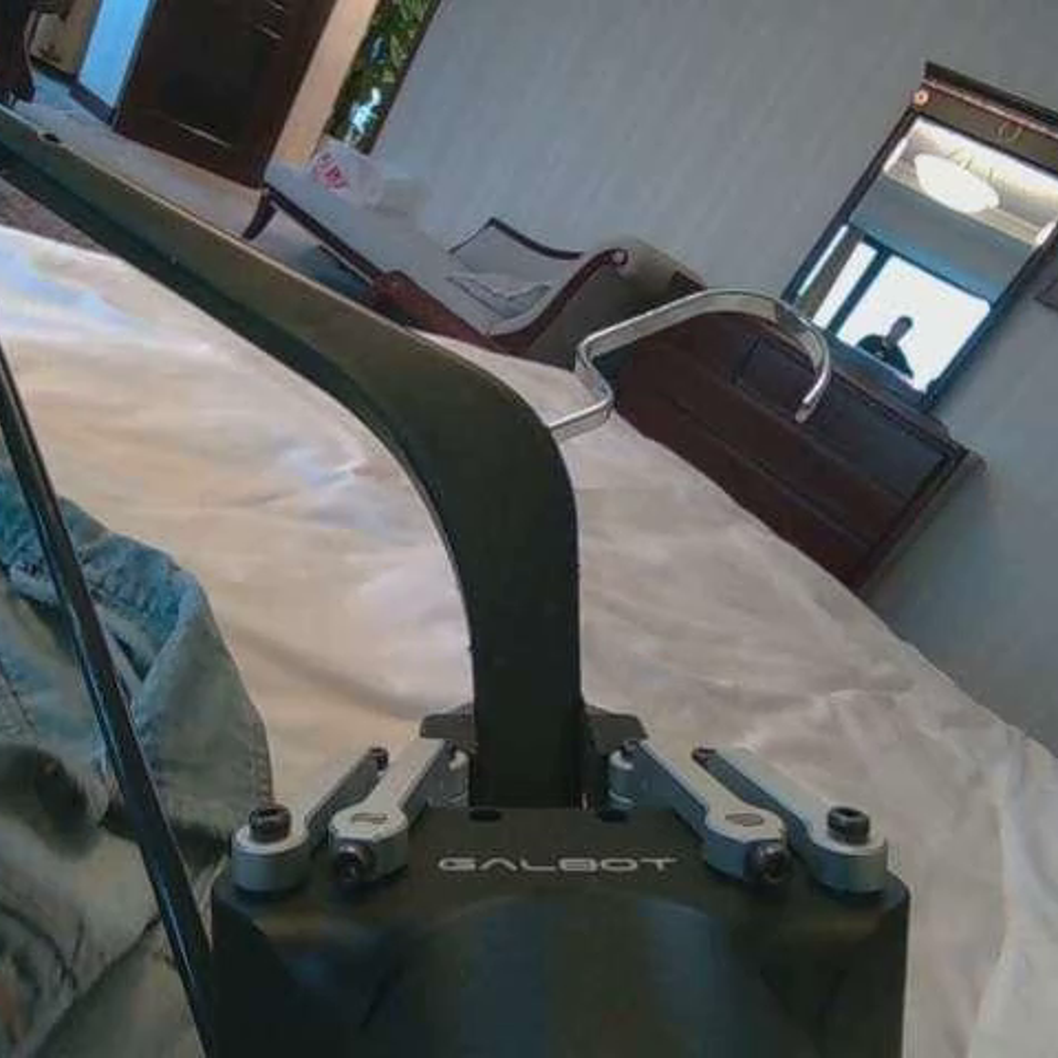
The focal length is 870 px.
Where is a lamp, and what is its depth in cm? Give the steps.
Location: (944, 177)
Edge pixels: (913, 165), (996, 206)
Apparent size = √((996 - 913)² + (206 - 165)²) = 93 px
Physical size ≈ 31.7 cm
Distance = focal length × physical size / apparent size = 870 × 31.7 / 93 = 296.5 cm
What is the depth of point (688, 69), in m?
3.548
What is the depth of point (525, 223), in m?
4.009
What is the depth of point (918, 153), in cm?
304.6
